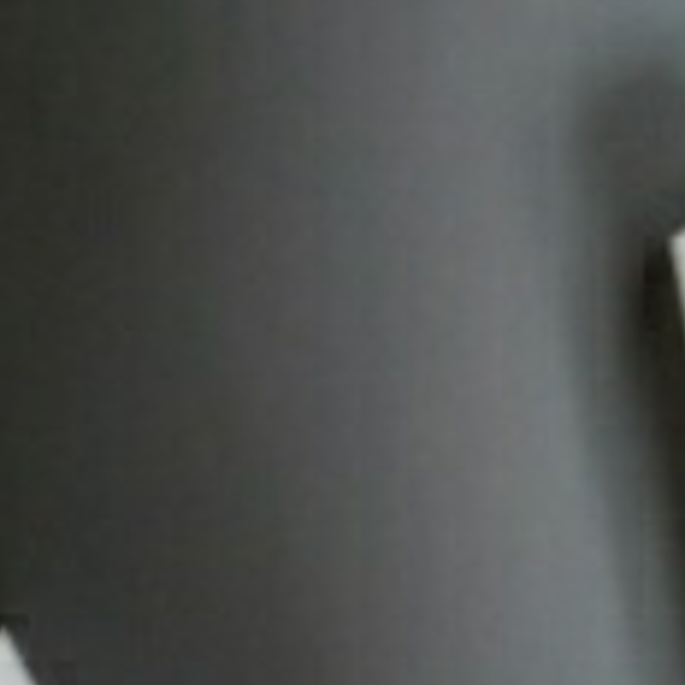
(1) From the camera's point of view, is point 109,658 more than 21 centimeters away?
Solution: No.
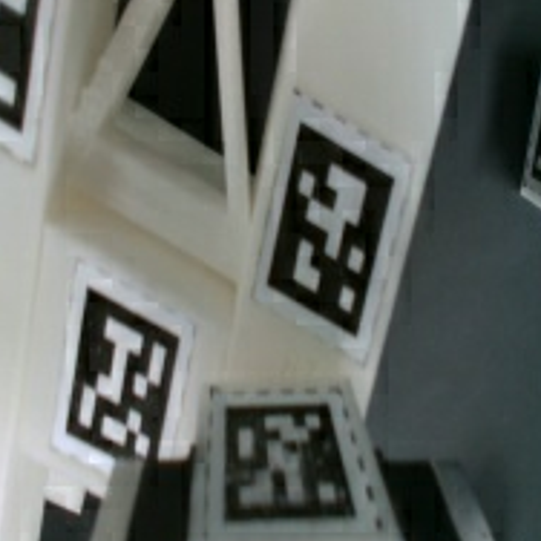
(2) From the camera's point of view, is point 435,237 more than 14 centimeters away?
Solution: Yes.
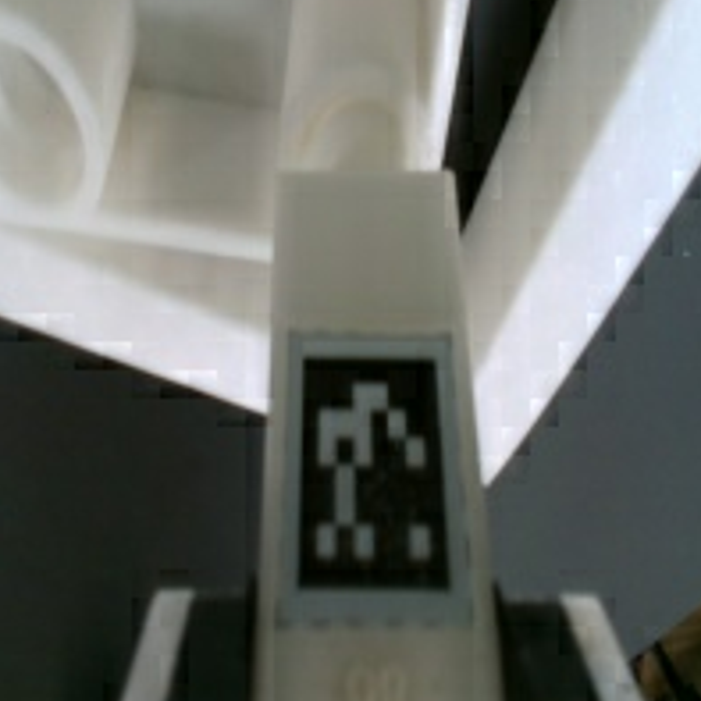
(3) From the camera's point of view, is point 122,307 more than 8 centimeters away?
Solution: Yes.
